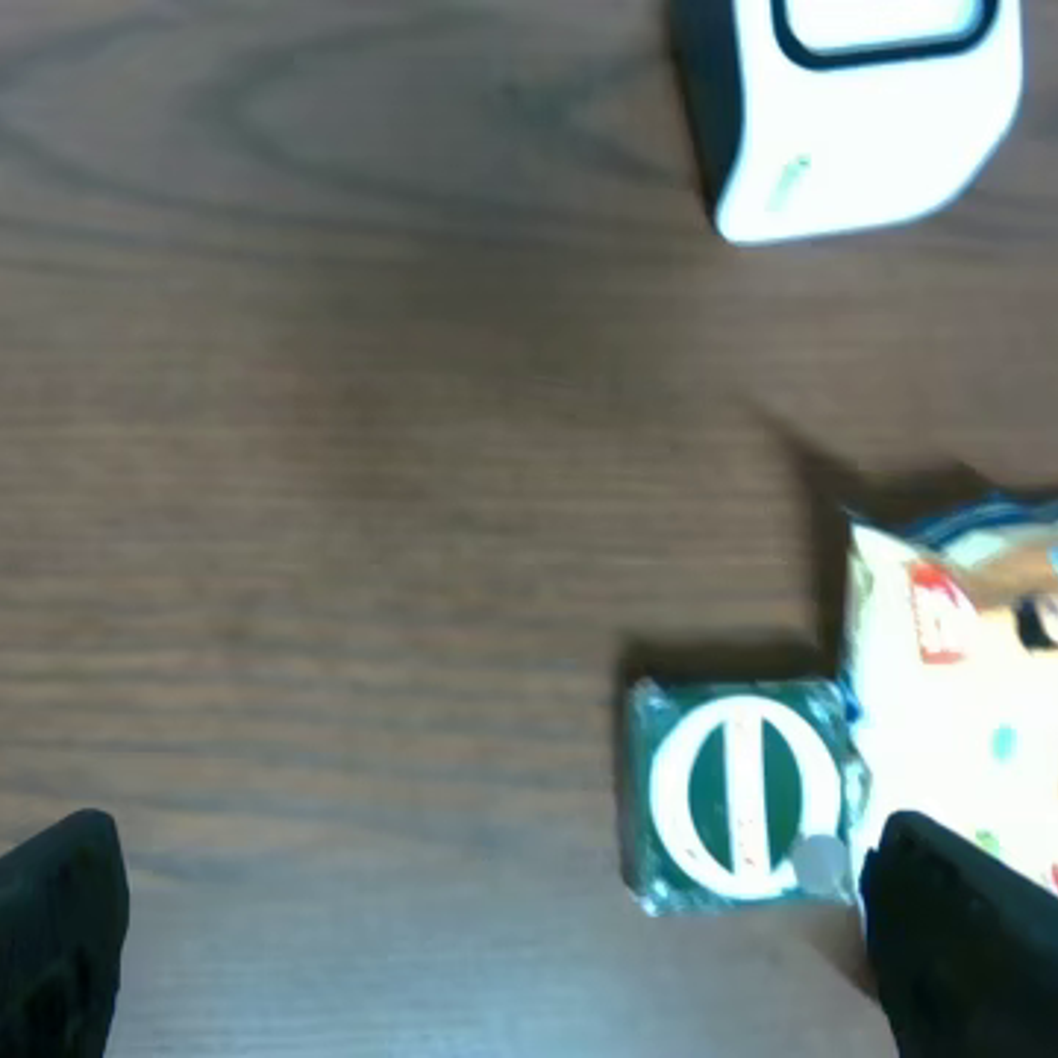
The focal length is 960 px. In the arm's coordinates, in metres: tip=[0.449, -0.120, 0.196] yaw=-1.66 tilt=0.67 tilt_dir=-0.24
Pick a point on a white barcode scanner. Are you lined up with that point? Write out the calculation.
White barcode scanner: pixel (850, 92)
Spot straight below the gripper: (408, 771)
Gap right in the picture ≈ 0.120 m
Gap up in the picture ≈ 0.192 m
Picture right, in the arm's axes = (cos(yaw), sin(yaw)) = (cos(-1.66), sin(-1.66)) = (-0.089, -0.996)
Picture up, in the arm's axes = (-sin(yaw), cos(yaw)) = (0.996, -0.089)
Move = gap right * picture right + gap up * picture up = 0.120 * (-0.089, -0.996) + 0.192 * (0.996, -0.089) = (0.181, -0.137) m
Goal = tip + move = (0.449, -0.120) + (0.181, -0.137) = (0.630, -0.257) m
Distance to move = sqrt(0.181^2 + (-0.137)^2) = 0.227 m
Lined up (within 0.02 m)? 0.227 >= 0.02, so no
